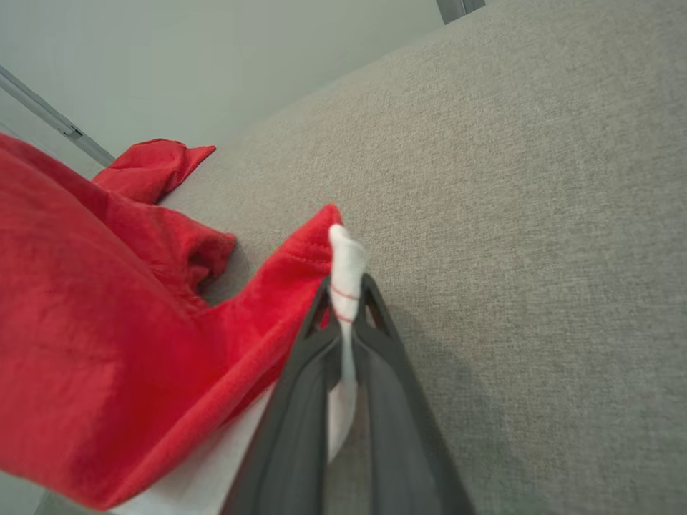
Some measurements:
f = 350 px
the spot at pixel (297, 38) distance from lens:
0.61 m.
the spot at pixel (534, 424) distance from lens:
0.12 m.
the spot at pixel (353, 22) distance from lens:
0.58 m.
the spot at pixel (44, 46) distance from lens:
0.67 m.
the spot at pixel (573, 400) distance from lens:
0.12 m.
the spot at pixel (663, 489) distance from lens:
0.10 m.
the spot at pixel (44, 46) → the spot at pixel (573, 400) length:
1.00 m.
